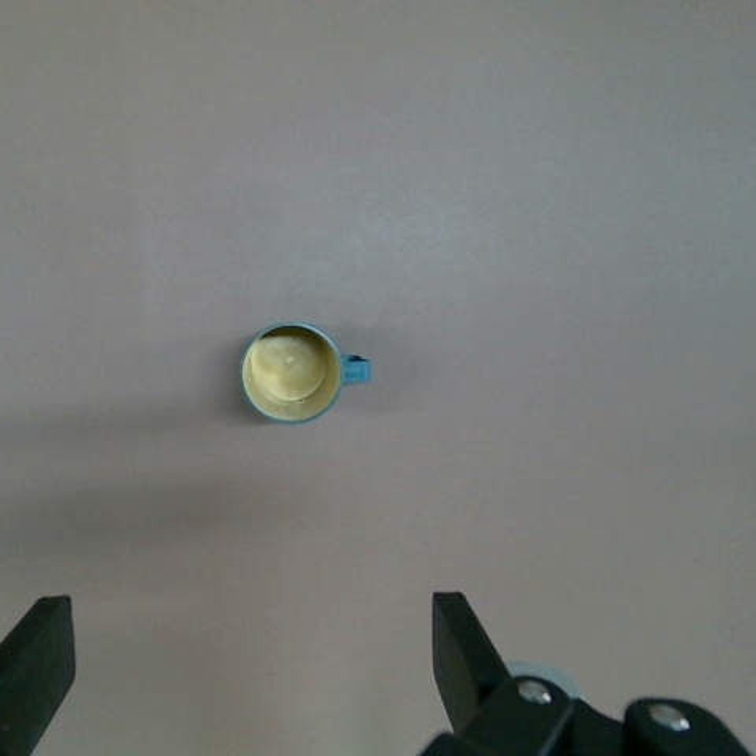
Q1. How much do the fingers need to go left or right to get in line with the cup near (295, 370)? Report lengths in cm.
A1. Right: 1.6 cm.

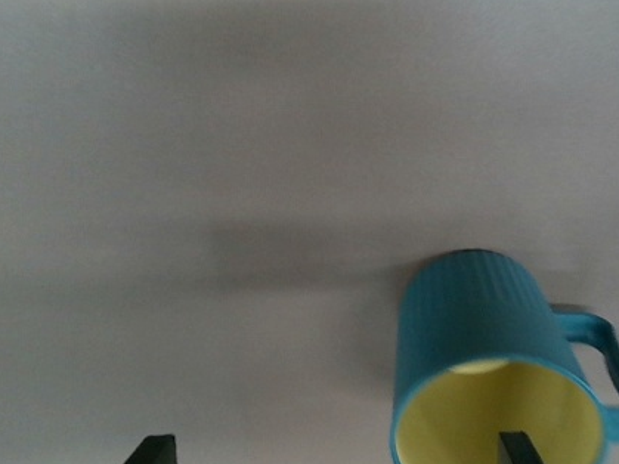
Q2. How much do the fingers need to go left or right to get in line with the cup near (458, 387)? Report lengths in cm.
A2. Right: 5.5 cm.

